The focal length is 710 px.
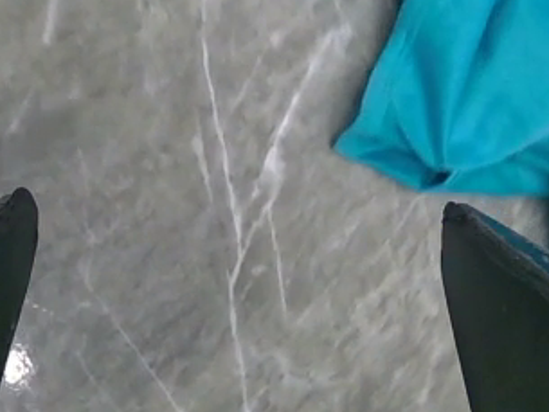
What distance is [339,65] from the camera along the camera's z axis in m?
0.391

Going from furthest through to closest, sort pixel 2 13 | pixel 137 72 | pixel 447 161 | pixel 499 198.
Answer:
pixel 499 198 > pixel 447 161 > pixel 137 72 > pixel 2 13

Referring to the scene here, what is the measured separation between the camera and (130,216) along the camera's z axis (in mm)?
339

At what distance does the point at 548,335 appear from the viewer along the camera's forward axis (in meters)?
0.096

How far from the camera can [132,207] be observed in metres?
0.339

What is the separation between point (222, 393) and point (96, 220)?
0.111m

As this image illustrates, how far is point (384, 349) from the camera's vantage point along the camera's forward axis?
0.416 metres

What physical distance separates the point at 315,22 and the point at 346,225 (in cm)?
11.5

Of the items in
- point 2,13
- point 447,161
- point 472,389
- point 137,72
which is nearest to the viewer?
point 472,389

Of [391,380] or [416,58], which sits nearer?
[416,58]

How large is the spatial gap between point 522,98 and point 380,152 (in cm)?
8.5

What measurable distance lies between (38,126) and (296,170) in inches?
5.37

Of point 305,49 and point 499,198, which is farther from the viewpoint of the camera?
point 499,198

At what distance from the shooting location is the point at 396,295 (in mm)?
419

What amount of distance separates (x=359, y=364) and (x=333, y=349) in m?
0.020

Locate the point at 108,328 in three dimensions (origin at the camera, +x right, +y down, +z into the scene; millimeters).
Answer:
(-78, 57, 337)

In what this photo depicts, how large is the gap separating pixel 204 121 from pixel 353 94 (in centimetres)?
9.3

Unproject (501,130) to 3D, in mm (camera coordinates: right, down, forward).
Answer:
(127, -43, 395)

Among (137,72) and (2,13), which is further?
(137,72)

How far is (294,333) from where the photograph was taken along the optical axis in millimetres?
387

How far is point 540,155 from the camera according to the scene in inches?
17.35

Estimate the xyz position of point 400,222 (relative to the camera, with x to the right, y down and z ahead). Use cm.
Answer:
(7.4, 0.9, 41.7)

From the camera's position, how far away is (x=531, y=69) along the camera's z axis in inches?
15.42
